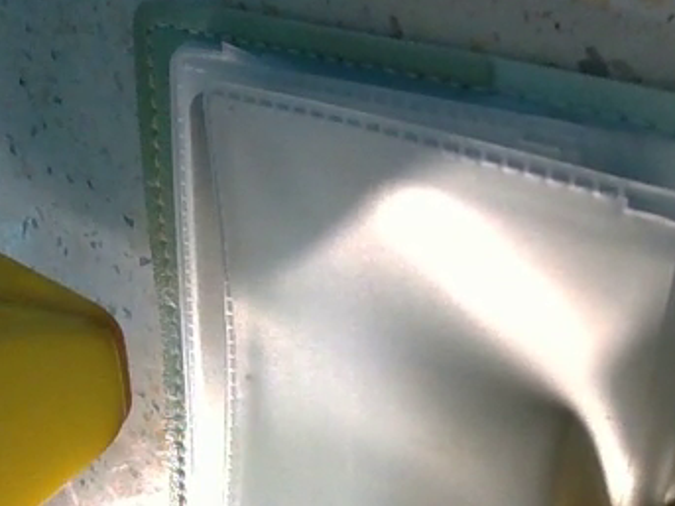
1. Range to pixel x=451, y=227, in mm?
approximately 85 mm
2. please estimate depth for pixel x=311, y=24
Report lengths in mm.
approximately 101 mm
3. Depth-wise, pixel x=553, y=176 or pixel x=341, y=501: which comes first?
pixel x=553, y=176
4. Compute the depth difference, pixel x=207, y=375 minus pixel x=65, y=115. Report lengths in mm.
approximately -20 mm
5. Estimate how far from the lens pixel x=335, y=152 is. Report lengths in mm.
approximately 94 mm
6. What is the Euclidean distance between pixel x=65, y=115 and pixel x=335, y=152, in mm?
approximately 76 mm
